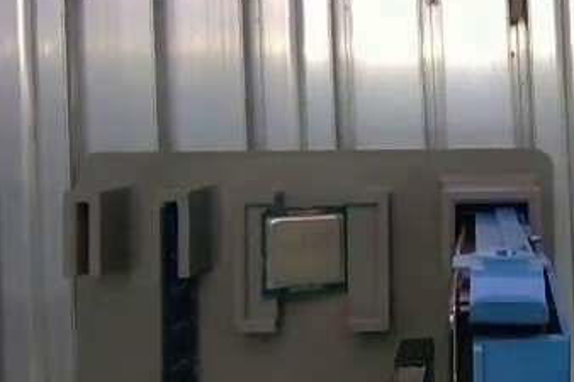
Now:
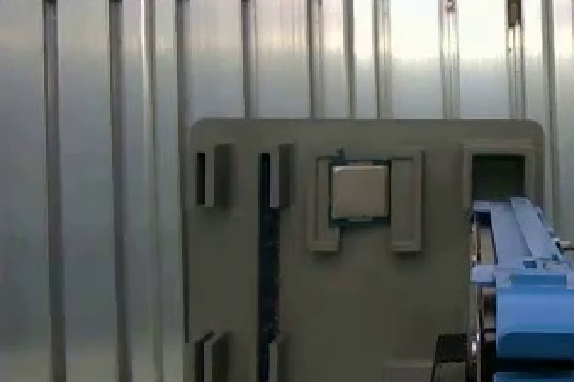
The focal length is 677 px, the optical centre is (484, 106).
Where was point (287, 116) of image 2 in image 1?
[215, 148]
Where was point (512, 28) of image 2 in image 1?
[514, 26]
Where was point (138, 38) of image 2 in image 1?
[14, 45]
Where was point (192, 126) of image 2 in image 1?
[83, 164]
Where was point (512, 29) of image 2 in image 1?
[514, 28]
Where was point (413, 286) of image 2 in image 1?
[386, 376]
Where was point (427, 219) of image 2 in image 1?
[403, 286]
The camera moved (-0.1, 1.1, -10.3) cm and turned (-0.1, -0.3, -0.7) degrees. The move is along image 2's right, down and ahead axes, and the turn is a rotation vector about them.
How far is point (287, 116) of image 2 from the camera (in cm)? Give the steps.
Match in image 1: (215, 148)
Lens distortion: small
With the camera's turn undone = (215, 148) rotated by (0.1, 0.3, 0.7) degrees = (219, 143)
Disparity in x = 219 − 287 = -68 px
Pixels from centre = 219 − 484 = -265 px
Depth = (focal length × move right − pixels from centre × move ahead) ÷ disparity = (677 × (-0.1) − (-265) × (-10.3)) ÷ (-68) = (-67.7 − 2729.5) ÷ (-68) = -2797.2 ÷ (-68) = 41.1 cm
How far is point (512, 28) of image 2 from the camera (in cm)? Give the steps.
Match in image 1: (514, 26)
Lens distortion: small
With the camera's turn undone = (514, 26) rotated by (0.1, 0.3, 0.7) degrees = (519, 25)
Disparity in x = 519 − 512 = 7 px, too small to triangulate
Depth by eye ≈ 41.1 cm
